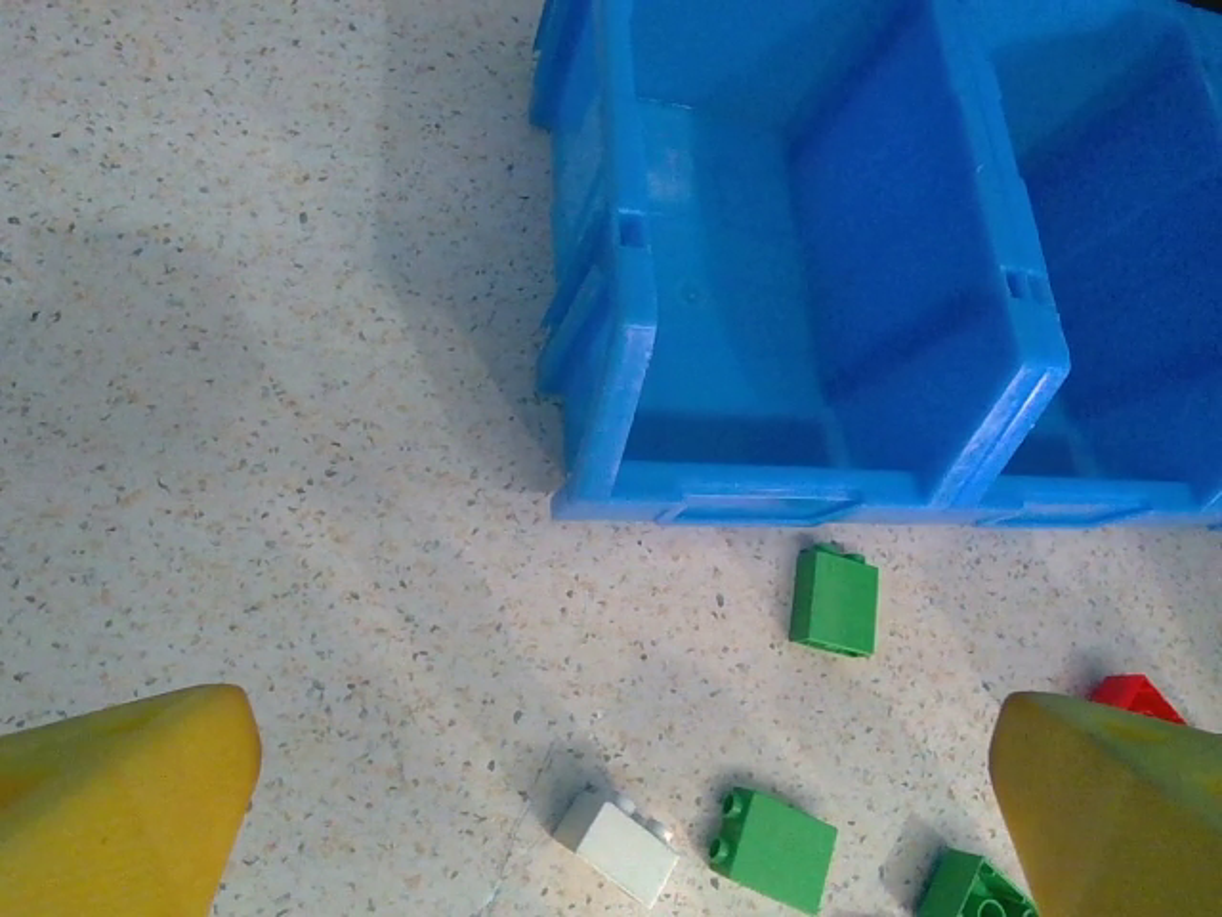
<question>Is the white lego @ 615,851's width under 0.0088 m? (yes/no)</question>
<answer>No</answer>
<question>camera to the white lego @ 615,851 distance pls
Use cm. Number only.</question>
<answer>23.8</answer>
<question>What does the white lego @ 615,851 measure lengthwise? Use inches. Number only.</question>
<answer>1.6</answer>
